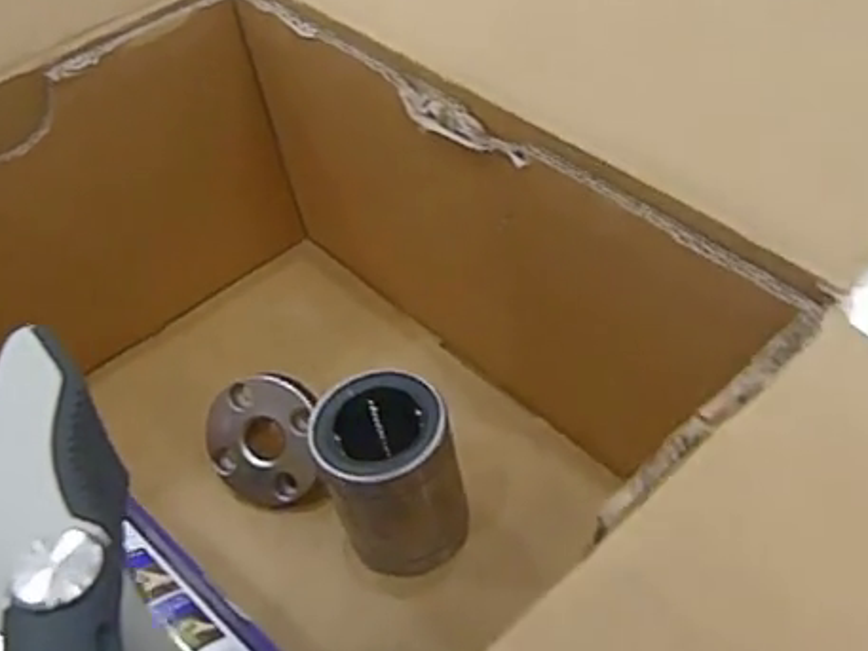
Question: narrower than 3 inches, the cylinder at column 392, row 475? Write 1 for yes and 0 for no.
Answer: 1

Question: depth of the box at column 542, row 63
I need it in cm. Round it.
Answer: 32 centimeters

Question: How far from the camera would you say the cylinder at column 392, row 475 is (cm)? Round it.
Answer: 32 centimeters

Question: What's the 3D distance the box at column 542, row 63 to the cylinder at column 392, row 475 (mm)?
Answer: 154 millimeters

